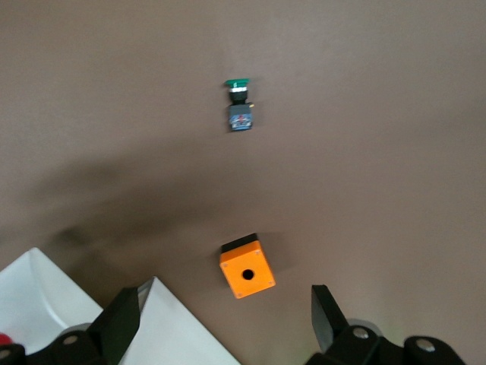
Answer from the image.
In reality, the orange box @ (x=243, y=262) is 73 millimetres wide.
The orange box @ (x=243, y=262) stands 62 millimetres high.
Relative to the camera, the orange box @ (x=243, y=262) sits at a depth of 496 millimetres.
